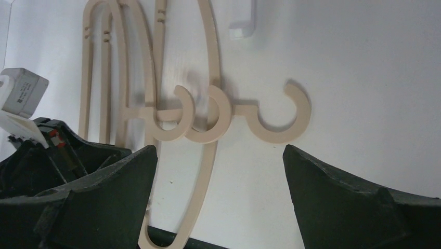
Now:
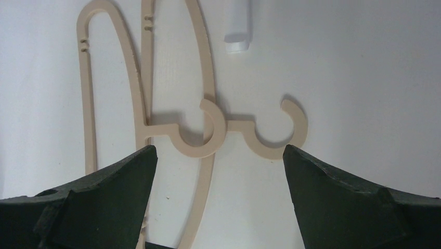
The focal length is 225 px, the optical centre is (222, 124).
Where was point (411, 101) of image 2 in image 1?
[420, 84]
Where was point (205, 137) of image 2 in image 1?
[209, 121]
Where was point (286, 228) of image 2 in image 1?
[287, 215]
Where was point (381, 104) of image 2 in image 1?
[388, 87]
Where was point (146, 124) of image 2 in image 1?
[156, 108]
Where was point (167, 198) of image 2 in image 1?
[171, 182]
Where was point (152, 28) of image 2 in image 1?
[164, 20]
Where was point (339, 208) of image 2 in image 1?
on the gripper
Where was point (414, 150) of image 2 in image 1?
[424, 134]
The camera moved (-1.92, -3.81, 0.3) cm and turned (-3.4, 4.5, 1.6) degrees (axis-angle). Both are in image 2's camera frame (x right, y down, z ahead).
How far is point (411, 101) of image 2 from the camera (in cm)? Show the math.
In image 1: (420, 84)
Lens distortion: small
Without the rotation = (420, 84) rotated by (3.4, -4.5, -1.6) degrees = (392, 68)
Parallax in y = 68 - 101 = -33 px
Pixels from centre = 68 - 124 = -56 px
Depth = (focal length * move down - pixels from centre * move ahead) / parallax = (225 * (-3.81) - (-56) * 0.3) / (-33) = (-857.25 - (-16.8)) / (-33) = -840.45 / (-33) = 25.5 cm
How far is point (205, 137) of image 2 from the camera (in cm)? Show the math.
In image 1: (209, 121)
Lens distortion: small
Without the rotation = (209, 121) rotated by (3.4, -4.5, -1.6) degrees = (191, 108)
Parallax in y = 108 - 137 = -29 px
Pixels from centre = 108 - 124 = -16 px
Depth = (focal length * move down - pixels from centre * move ahead) / parallax = (225 * (-3.81) - (-16) * 0.3) / (-29) = (-857.25 - (-4.8)) / (-29) = -852.45 / (-29) = 29.4 cm
